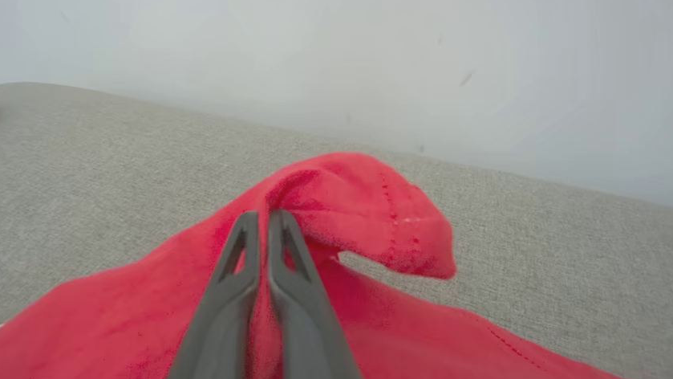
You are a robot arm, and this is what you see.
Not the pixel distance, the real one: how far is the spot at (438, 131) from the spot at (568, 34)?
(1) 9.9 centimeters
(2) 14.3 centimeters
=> 2
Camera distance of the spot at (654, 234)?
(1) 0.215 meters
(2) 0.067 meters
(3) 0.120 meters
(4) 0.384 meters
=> 1
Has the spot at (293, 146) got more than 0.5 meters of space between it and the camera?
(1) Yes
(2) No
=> 2
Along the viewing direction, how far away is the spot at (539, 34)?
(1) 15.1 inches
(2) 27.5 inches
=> 1
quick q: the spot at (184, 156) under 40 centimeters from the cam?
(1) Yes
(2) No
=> 1
